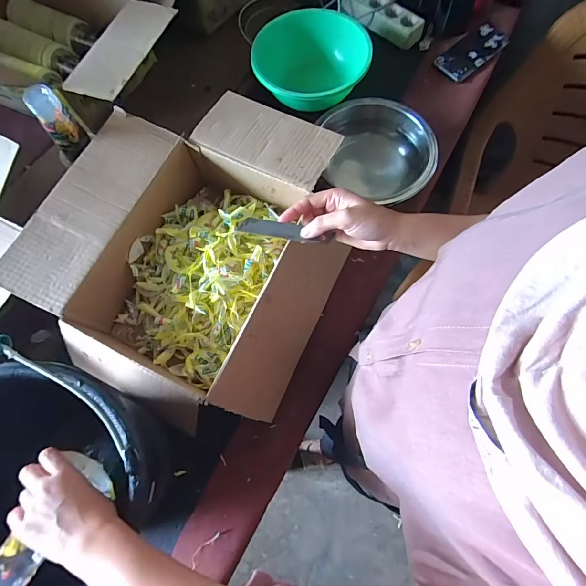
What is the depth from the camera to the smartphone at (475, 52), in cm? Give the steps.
Edge pixels: (444, 76), (500, 31)
Physical span across the view ≈ 15.7 cm
Span in the image = sqrt((500 - 444)^2 + (76 - 31)^2) = 72 px
Focal length ≈ 360 px
Depth = focal length * physical span / span in the image = 360 * 15.7 / 72 = 78.5 cm
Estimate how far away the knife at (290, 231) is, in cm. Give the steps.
Edge pixels: (240, 223), (331, 238)
Physical span across the view ≈ 10.0 cm
Span in the image = sqrt((331 - 240)^2 + (238 - 223)^2) = 92 px
Depth = focal length * physical span / span in the image = 360 * 10.0 / 92 = 39.1 cm
